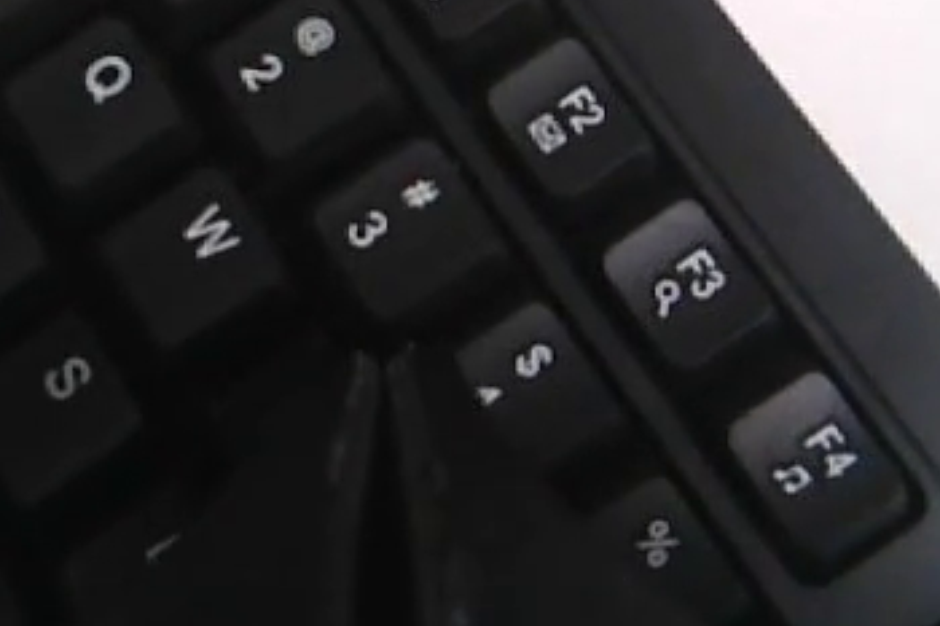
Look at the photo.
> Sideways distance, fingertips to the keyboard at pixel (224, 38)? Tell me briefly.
15 mm left to line up with the keyboard.
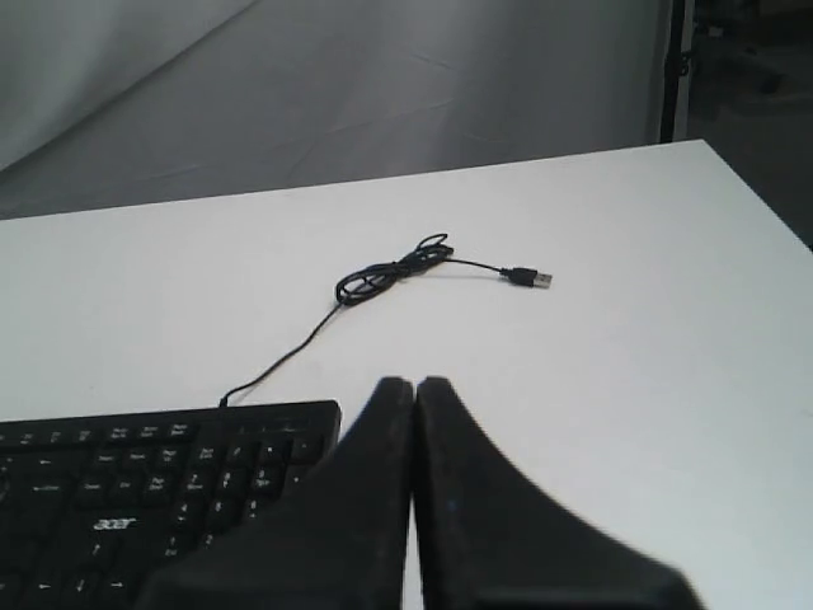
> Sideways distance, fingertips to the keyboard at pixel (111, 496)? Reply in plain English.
163 mm left to line up with the keyboard at pixel (111, 496).
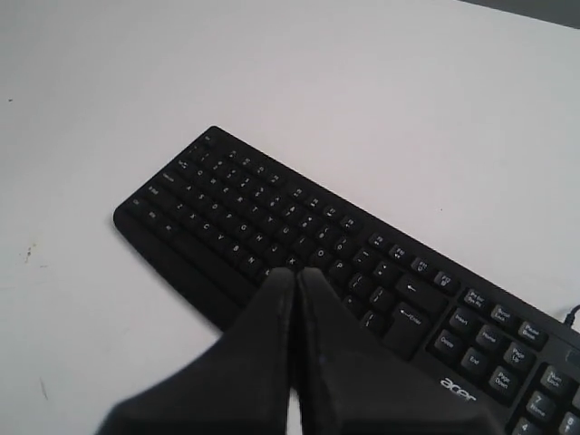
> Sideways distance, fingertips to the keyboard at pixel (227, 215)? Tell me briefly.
54 mm left to line up with the keyboard.
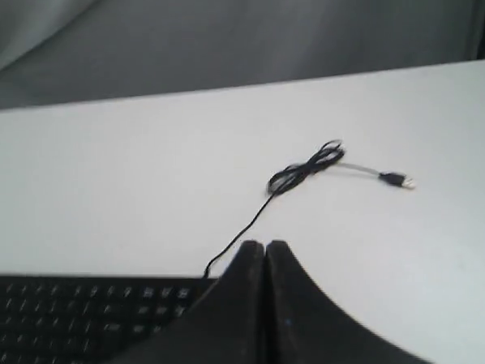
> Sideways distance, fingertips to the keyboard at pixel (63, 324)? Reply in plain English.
196 mm left to line up with the keyboard at pixel (63, 324).
